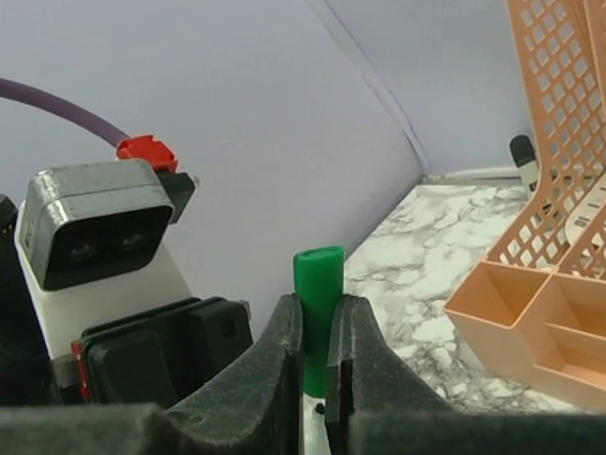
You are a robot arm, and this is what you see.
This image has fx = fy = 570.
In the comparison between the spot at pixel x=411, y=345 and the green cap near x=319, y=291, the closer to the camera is the green cap near x=319, y=291.
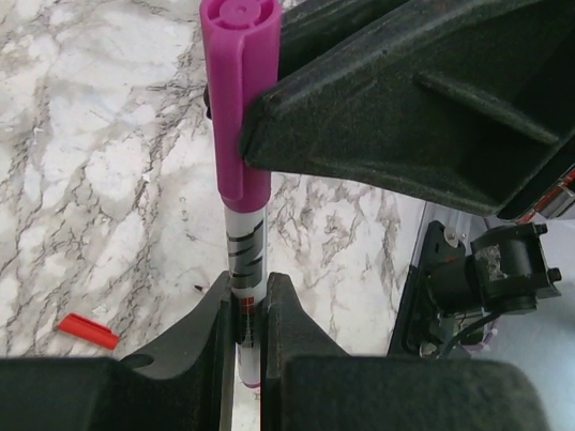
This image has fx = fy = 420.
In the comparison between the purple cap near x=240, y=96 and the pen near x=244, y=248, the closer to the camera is the purple cap.
